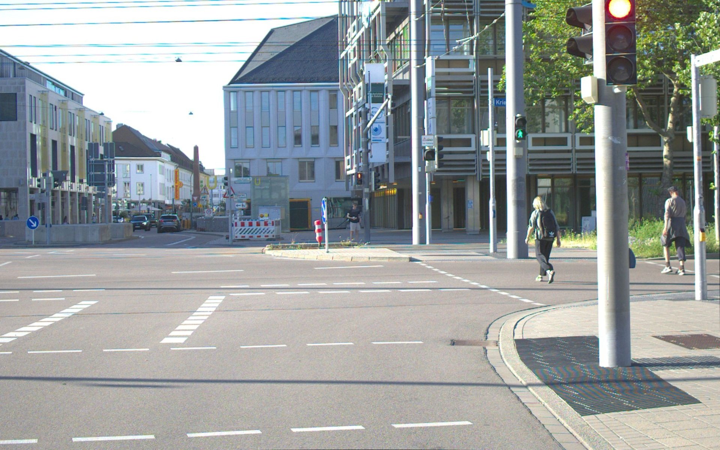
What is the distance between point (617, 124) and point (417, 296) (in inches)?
1977

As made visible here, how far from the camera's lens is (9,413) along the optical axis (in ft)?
30.0

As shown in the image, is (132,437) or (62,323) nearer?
(132,437)

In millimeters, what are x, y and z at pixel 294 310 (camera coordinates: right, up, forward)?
(-874, -1244, 17883)

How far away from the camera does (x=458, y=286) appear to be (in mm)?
22076

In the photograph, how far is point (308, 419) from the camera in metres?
8.99

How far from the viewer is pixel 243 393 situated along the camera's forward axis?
1018 cm

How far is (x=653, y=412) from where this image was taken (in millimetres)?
8989

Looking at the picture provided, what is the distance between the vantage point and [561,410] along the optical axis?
9.36m

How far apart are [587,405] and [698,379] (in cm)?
165

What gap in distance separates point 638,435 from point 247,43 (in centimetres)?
2705

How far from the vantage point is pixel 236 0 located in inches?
1335

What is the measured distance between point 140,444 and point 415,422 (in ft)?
6.27

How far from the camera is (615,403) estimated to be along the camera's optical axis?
9399mm

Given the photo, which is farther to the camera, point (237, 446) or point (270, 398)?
point (270, 398)

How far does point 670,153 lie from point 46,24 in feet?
129

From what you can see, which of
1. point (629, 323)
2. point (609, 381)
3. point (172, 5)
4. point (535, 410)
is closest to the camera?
point (535, 410)

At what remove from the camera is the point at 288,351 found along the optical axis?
12866 millimetres

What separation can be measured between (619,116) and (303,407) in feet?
199

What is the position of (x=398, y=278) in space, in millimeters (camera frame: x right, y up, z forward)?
(761, -1079, 23980)

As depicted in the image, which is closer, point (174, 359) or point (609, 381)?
point (609, 381)

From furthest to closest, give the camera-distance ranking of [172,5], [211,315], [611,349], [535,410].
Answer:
1. [172,5]
2. [211,315]
3. [611,349]
4. [535,410]

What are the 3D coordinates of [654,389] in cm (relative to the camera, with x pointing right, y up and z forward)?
(233, -132, 1008)
